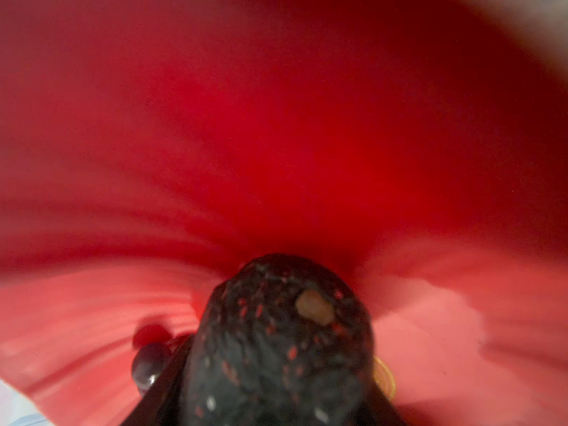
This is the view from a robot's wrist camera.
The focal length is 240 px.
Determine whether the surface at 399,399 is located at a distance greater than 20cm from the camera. No
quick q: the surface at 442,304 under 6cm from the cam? No
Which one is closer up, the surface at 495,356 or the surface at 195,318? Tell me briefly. Going with the surface at 495,356.
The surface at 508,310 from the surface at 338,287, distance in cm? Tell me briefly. That's roughly 4.3cm.
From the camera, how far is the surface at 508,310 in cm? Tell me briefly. The camera is 6.8cm from the surface at 508,310.
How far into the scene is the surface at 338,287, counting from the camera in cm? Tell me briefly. I'd say 6.7cm.
